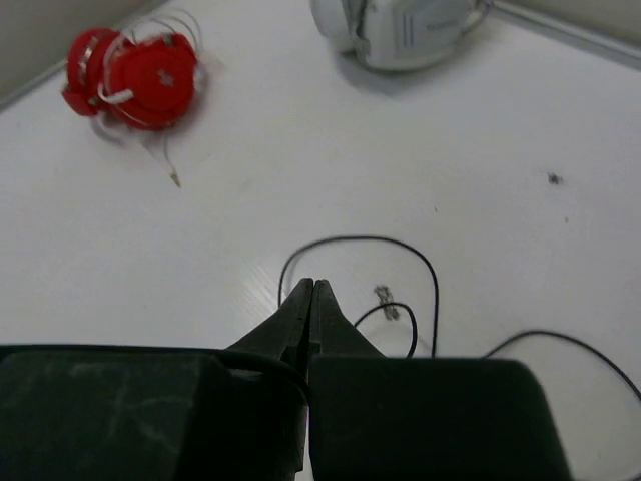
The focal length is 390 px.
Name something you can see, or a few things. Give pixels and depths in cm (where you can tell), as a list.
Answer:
- cord (361,237)
- white headphones (396,30): 34.1 cm

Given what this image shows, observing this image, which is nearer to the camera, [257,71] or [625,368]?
[625,368]

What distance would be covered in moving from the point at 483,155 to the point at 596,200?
9.2 cm

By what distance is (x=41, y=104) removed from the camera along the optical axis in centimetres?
50.6

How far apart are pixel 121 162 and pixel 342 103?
9.59 inches

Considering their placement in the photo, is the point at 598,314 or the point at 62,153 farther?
the point at 62,153

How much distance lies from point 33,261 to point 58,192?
0.08 metres

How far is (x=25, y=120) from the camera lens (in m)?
0.49

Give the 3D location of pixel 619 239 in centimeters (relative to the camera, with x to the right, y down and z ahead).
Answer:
(20.7, 0.2, 27.8)

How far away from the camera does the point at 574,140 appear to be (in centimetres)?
32.4

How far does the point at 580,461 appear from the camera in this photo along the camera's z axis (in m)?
0.22

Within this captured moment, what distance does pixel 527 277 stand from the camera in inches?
10.92

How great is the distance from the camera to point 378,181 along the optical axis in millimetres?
342

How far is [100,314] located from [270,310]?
6.02 inches

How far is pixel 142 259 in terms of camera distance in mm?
352

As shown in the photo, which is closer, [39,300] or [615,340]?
[615,340]

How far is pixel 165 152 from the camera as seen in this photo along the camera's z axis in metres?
0.41

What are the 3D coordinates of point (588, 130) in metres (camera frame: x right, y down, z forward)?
(0.217, -0.090, 0.326)
